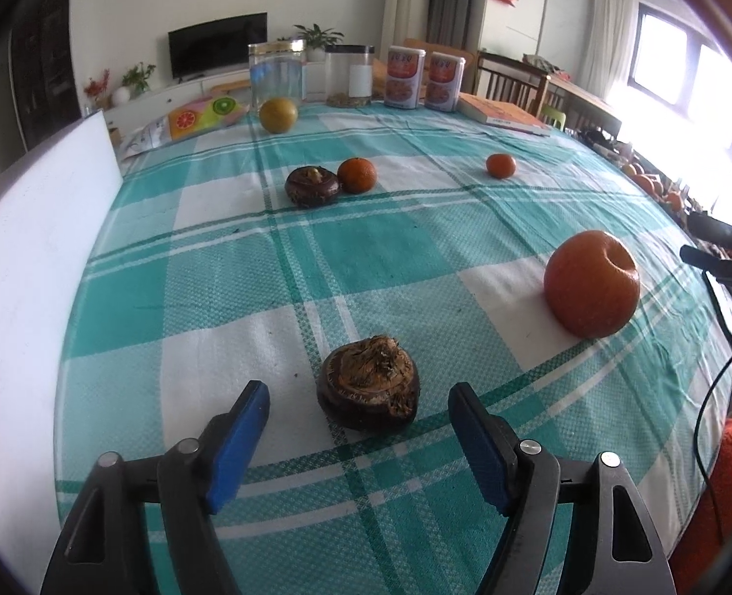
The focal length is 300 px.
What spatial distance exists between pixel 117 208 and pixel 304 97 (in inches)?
12.85

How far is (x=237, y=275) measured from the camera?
16.8 cm

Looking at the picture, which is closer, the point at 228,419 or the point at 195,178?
the point at 228,419

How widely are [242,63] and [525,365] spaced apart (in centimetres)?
290.8

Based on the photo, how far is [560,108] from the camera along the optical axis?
2.132 metres

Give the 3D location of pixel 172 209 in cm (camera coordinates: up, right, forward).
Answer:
(7.6, -16.4, 21.0)

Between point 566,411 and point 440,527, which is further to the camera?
point 566,411

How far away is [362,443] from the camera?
0.368ft

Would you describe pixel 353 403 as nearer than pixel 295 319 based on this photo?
Yes

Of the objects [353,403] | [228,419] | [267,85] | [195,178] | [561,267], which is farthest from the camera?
[267,85]

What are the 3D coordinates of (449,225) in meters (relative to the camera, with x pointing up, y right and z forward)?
(0.053, 0.062, 0.214)

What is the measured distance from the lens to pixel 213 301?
15.2 cm

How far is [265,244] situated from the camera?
185 millimetres

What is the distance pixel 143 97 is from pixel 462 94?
260.5 cm

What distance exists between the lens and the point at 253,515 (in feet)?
0.286

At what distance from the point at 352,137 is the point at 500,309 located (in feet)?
0.898

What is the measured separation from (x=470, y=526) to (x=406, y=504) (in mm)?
30

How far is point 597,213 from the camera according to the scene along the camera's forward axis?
0.288 m

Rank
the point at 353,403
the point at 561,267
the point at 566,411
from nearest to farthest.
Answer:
the point at 353,403, the point at 566,411, the point at 561,267

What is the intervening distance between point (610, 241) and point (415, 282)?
0.425ft

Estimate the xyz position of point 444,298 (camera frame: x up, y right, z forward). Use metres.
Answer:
(0.000, 0.045, 0.168)

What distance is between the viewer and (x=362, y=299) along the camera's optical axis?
162 millimetres

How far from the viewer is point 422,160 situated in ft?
0.969
